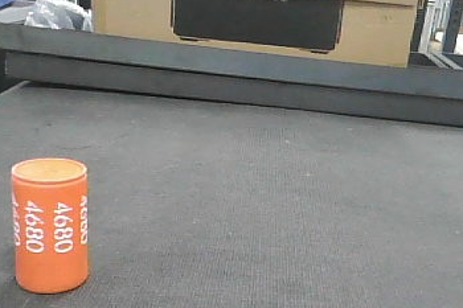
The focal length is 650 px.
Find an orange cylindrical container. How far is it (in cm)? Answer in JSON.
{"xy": [49, 184], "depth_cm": 39.3}
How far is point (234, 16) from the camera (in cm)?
91.2
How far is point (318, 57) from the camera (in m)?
0.93
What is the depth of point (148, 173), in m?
0.65
